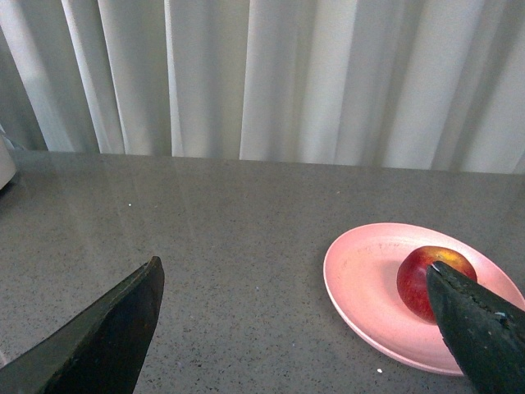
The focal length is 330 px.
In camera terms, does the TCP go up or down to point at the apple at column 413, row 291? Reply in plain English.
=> Direction: down.
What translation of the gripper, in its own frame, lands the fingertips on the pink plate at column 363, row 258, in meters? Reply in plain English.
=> Go 0.134m right, 0.228m down and 0.277m forward.
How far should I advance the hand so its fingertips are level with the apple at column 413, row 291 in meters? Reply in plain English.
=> About 0.181m.
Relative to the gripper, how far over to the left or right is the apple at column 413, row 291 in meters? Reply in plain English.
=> 0.157m right or so.
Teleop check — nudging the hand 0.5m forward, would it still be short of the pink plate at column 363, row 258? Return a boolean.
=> False
